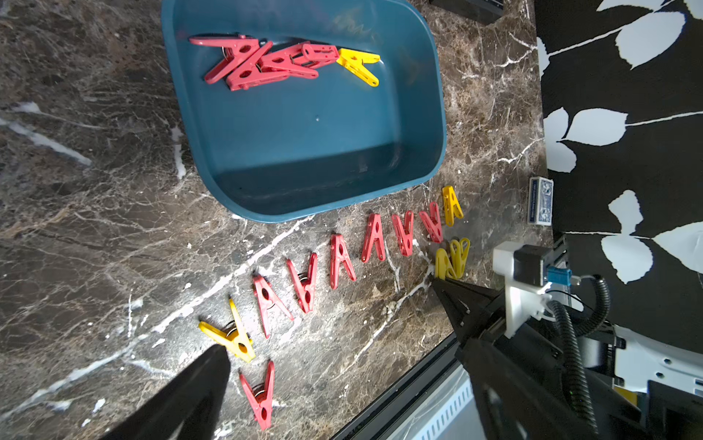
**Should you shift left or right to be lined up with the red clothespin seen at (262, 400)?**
Left.

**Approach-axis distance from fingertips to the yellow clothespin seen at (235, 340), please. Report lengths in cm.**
8 cm.

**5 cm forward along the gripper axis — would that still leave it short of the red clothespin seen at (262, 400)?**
Yes.

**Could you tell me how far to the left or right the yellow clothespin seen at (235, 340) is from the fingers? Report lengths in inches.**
Left 4 in.

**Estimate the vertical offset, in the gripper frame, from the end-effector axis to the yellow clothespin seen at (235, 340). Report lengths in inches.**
Down 4 in.

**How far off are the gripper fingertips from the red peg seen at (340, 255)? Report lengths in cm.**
17 cm.

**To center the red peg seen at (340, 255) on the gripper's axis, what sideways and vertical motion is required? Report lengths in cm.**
Left 1 cm, then down 7 cm.

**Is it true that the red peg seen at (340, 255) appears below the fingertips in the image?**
No.

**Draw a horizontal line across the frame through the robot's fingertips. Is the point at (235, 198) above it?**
Yes.

